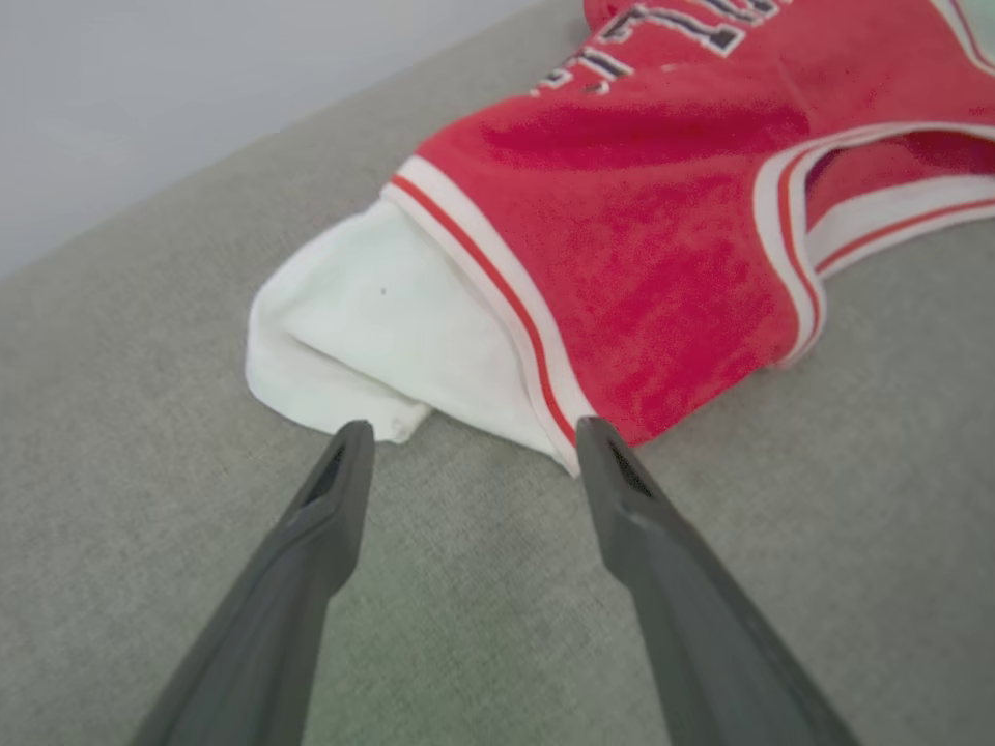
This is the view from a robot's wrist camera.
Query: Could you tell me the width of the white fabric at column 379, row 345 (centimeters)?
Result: 8.7
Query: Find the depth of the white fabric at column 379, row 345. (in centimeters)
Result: 17.3
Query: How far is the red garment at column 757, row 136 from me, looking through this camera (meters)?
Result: 0.192
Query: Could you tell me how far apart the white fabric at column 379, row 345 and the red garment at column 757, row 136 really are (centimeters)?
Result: 16.2
